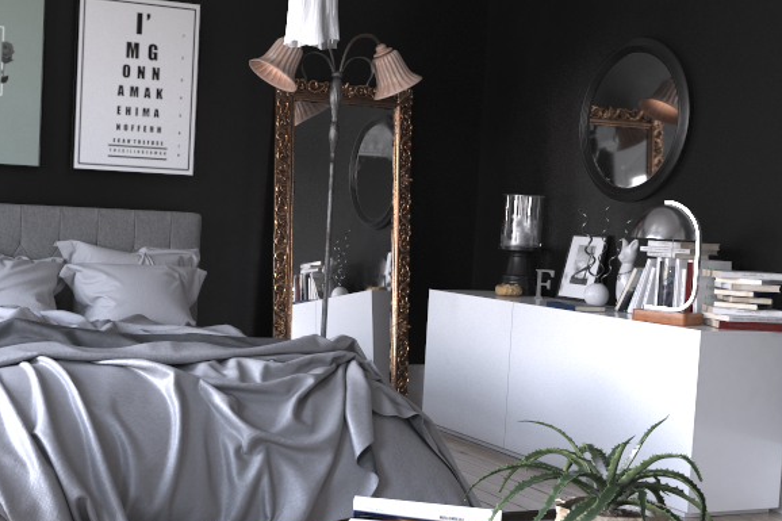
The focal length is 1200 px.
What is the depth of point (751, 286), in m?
5.708
